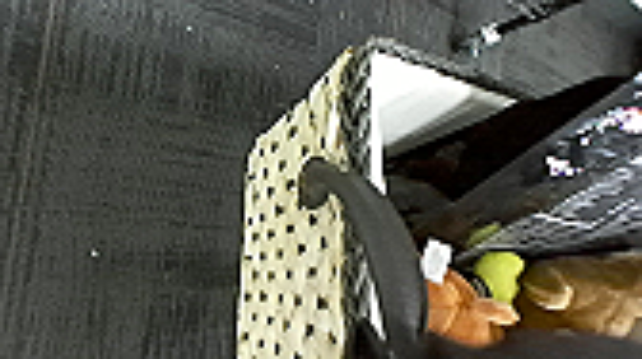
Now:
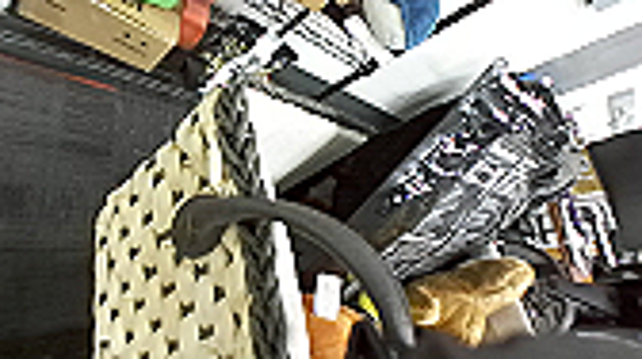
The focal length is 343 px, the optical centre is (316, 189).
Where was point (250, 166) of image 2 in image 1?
moved
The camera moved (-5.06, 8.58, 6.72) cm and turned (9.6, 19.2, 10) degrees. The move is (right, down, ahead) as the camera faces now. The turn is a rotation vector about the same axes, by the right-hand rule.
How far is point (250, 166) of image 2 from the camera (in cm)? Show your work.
Same point in image 1: it moved, so can't triangulate
Depth ~ 15.7 cm
